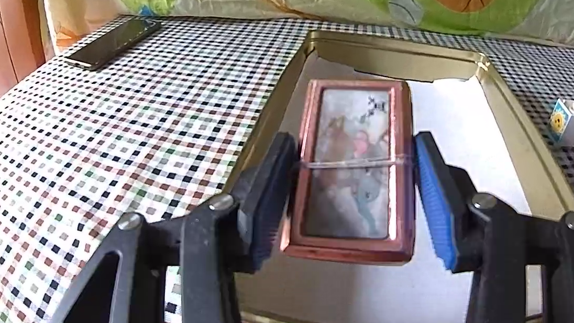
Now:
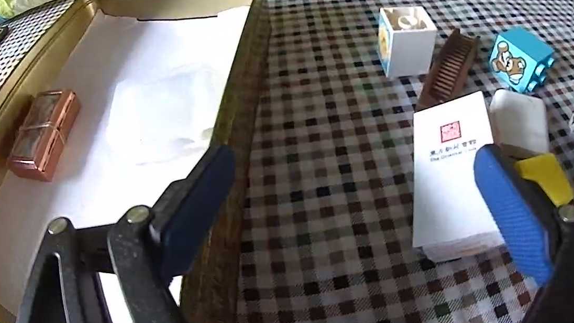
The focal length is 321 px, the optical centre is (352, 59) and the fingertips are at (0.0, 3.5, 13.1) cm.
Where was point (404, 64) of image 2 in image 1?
[569, 138]
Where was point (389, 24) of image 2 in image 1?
[566, 109]
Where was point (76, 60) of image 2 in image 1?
[301, 88]
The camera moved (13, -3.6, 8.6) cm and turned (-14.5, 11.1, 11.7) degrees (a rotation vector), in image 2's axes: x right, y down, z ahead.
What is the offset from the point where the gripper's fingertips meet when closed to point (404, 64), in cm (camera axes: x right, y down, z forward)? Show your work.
Match in image 1: (569, 138)
Lens distortion: too large to triangulate
Depth: about 21.6 cm
Right of the camera = (x - centre x) * depth / focal length = (404 - 352) * 21.6 / 321 = 3.5 cm
Down from the camera = (y - centre y) * depth / focal length = (64 - 59) * 21.6 / 321 = 0.3 cm
Offset = (right, down, depth) - fingertips = (3.5, 0.3, 21.6) - (0.0, 3.5, 13.1) = (3.5, -3.2, 8.5) cm
Between the fingers? no
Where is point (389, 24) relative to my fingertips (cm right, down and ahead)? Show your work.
Match in image 1: (566, 109)
Lens distortion: too large to triangulate
Depth: about 20.6 cm
Right of the camera = (x - centre x) * depth / focal length = (389 - 352) * 20.6 / 321 = 2.4 cm
Down from the camera = (y - centre y) * depth / focal length = (24 - 59) * 20.6 / 321 = -2.2 cm
Offset = (right, down, depth) - fingertips = (2.4, -2.2, 20.6) - (0.0, 3.5, 13.1) = (2.4, -5.7, 7.5) cm
Between the fingers? no
